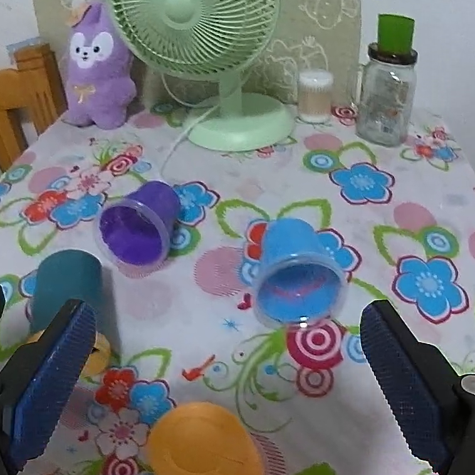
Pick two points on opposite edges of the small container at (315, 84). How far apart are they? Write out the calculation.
Physical span ≈ 8.6 cm
Edges: (315, 69), (315, 123)
Span in the image = 123 − 69 = 54 px
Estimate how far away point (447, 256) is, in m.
0.35
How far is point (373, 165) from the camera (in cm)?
49.6
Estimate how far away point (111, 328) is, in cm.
32.1
